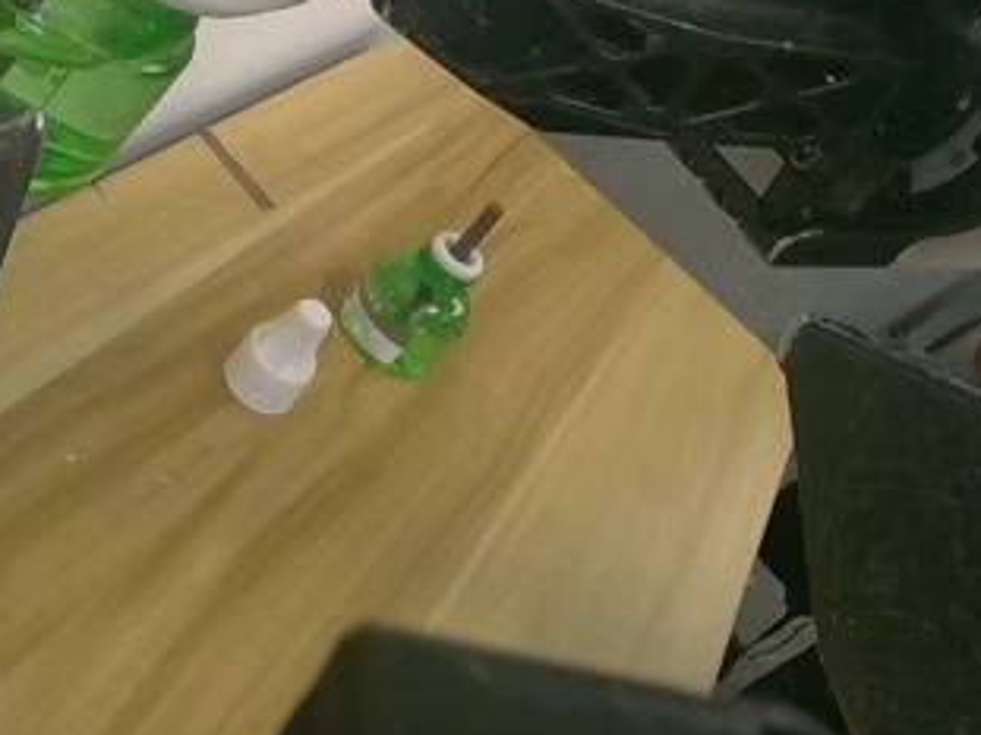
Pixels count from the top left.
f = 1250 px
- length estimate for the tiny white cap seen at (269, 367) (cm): 4.2
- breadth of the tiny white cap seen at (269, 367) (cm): 2.5
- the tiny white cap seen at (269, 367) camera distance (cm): 40.1
